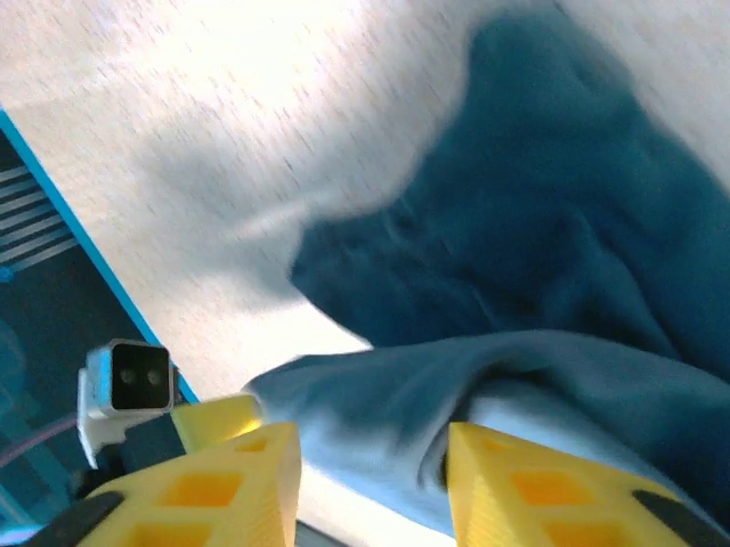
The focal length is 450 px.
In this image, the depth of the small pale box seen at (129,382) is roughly 263 mm.
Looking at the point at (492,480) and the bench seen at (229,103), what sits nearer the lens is the point at (492,480).
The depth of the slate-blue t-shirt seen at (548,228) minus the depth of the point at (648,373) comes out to 24 mm.
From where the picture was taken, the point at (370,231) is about 240 mm away.
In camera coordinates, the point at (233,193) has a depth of 304 mm.
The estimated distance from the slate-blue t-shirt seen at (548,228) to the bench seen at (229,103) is 190 mm.
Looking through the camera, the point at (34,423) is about 574 mm away.
